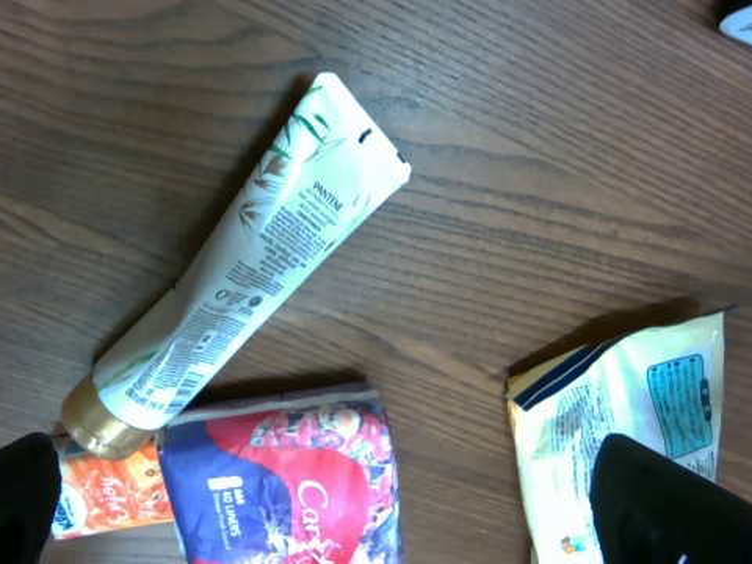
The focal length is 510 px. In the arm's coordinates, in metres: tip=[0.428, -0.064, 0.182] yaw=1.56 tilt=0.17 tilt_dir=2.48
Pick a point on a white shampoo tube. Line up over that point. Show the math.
White shampoo tube: pixel (332, 169)
Going straight down, the gripper lands at: (279, 255)
Gap right in the picture ~ 0.025 m
Gap up in the picture ~ 0.038 m
Picture right, in the arm's axes = (cos(yaw), sin(yaw)) = (cos(1.56), sin(1.56)) = (0.011, 1.000)
Picture up, in the arm's axes = (-sin(yaw), cos(yaw)) = (-1.000, 0.011)
Move = gap right * picture right + gap up * picture up = 0.025 * (0.011, 1.000) + 0.038 * (-1.000, 0.011) = (-0.038, 0.025) m
Target = tip + move = (0.428, -0.064) + (-0.038, 0.025) = (0.390, -0.039) m
Length of the move = sqrt((-0.038)**2 + 0.025**2) = 0.045 m
Lined up before the move (within 0.02 m)? 0.045 >= 0.02, so no
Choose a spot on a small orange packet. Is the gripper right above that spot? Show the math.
Small orange packet: pixel (113, 494)
Going straight down, the gripper lands at: (279, 255)
Gap right in the picture ~ -0.094 m
Gap up in the picture ~ -0.140 m
Picture right, in the arm's axes = (cos(yaw), sin(yaw)) = (cos(1.56), sin(1.56)) = (0.011, 1.000)
Picture up, in the arm's axes = (-sin(yaw), cos(yaw)) = (-1.000, 0.011)
Move = gap right * picture right + gap up * picture up = -0.094 * (0.011, 1.000) + (-0.140) * (-1.000, 0.011) = (0.139, -0.096) m
Target = tip + move = (0.428, -0.064) + (0.139, -0.096) = (0.567, -0.160) m
Length of the move = sqrt(0.139**2 + (-0.096)**2) = 0.169 m
Lined up (within 0.02 m)? 0.169 >= 0.02, so no
